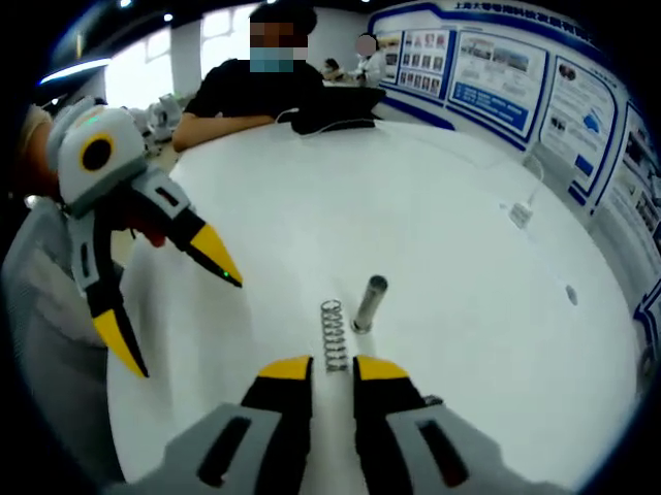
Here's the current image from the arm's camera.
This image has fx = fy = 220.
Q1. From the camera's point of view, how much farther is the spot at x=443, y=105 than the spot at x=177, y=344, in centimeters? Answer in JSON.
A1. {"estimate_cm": 187.5}

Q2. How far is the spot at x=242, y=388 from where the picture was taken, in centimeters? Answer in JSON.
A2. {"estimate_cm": 12.0}

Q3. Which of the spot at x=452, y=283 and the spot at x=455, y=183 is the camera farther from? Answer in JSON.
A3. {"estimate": "spot at x=455, y=183"}

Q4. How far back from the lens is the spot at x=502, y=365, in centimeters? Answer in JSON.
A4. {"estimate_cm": 13.2}

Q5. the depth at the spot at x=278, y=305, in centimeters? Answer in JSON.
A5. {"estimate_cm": 16.7}

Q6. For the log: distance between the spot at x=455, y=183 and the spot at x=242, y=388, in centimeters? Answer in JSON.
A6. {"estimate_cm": 42.6}

